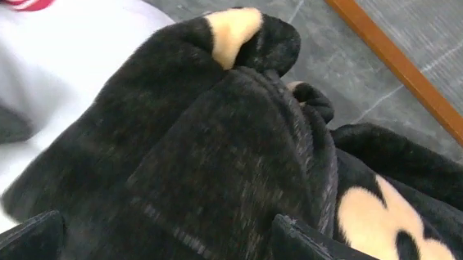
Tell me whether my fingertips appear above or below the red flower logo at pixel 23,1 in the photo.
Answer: below
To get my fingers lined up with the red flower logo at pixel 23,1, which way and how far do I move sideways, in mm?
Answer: left 84mm
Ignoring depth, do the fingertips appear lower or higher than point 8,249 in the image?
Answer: higher
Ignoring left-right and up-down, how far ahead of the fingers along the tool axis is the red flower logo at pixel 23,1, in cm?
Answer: about 12.2cm
